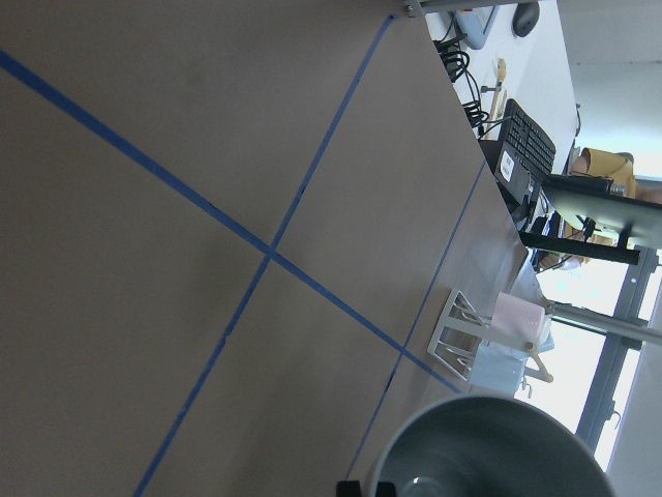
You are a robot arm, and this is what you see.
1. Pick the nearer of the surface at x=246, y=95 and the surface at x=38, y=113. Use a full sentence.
Of the surface at x=246, y=95 and the surface at x=38, y=113, the lower depth value goes to the surface at x=38, y=113.
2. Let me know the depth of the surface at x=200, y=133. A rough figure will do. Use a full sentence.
The distance between the lens and the surface at x=200, y=133 is 43cm.
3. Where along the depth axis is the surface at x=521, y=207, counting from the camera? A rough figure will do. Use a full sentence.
The distance from the camera to the surface at x=521, y=207 is 133cm.
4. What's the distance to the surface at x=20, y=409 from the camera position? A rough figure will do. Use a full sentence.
From the lens, the surface at x=20, y=409 is about 36cm away.
